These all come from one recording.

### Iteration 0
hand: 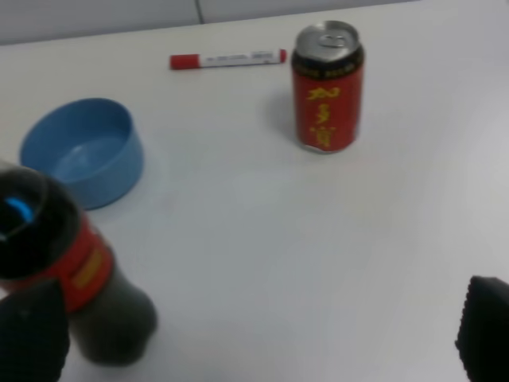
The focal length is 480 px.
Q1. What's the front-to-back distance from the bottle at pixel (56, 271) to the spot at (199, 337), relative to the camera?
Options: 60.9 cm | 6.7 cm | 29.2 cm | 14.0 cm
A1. 14.0 cm

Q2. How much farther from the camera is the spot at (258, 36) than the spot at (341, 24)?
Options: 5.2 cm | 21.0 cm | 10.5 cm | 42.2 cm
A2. 21.0 cm


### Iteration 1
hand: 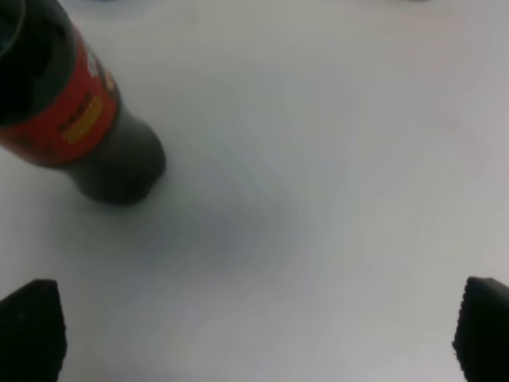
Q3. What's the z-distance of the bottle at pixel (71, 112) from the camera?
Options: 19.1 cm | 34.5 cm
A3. 19.1 cm

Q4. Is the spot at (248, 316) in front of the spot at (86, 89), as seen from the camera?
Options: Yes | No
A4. No

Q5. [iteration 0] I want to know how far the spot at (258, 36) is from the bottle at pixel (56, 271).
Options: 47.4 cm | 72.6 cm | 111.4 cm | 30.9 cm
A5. 47.4 cm

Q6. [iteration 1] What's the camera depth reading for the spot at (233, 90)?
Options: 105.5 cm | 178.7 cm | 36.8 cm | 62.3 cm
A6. 36.8 cm

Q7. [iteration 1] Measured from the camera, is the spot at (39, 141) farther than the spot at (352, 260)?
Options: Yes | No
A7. No

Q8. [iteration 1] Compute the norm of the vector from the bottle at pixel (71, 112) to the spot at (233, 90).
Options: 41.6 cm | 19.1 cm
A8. 19.1 cm

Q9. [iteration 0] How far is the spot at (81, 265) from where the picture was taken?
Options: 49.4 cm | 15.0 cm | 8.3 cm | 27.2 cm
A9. 27.2 cm

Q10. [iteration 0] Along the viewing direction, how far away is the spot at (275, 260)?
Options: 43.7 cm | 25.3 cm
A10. 43.7 cm

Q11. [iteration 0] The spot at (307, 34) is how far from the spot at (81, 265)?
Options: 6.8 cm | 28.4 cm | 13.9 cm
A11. 28.4 cm

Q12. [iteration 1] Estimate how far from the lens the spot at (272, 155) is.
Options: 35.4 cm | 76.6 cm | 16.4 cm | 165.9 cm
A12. 35.4 cm

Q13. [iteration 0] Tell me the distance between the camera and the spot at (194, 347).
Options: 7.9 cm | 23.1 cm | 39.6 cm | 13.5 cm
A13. 39.6 cm

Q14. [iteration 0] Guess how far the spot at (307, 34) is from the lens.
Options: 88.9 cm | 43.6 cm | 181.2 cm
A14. 43.6 cm

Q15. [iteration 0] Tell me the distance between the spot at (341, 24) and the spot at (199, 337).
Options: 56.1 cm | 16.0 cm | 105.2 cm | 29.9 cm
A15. 29.9 cm

